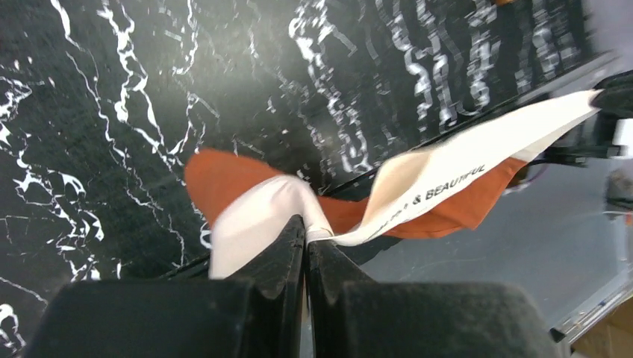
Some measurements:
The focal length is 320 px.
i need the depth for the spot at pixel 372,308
around 3.2 cm

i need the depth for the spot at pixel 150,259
around 37.0 cm

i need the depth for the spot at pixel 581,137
around 41.1 cm

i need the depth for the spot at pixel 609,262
around 73.2 cm

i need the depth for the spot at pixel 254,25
around 36.9 cm

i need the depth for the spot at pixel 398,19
around 43.4 cm

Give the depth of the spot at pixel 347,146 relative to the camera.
around 43.8 cm

